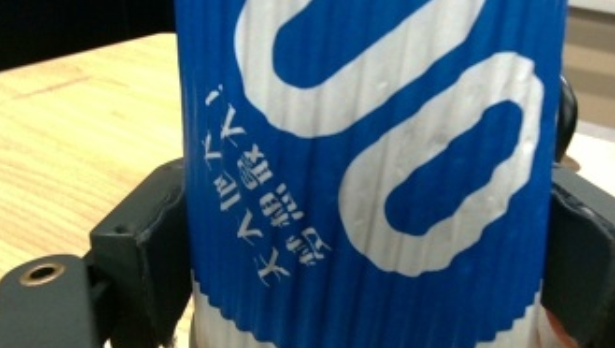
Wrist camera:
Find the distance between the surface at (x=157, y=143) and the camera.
13.5 in.
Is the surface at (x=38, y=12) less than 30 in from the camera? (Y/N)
N.
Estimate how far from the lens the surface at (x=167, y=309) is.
2.9 in.
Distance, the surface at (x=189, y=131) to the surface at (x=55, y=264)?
1.2 in.
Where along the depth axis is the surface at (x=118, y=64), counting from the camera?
19.3 in.
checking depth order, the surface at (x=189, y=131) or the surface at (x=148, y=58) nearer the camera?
The surface at (x=189, y=131).
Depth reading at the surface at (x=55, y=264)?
2.6 in.
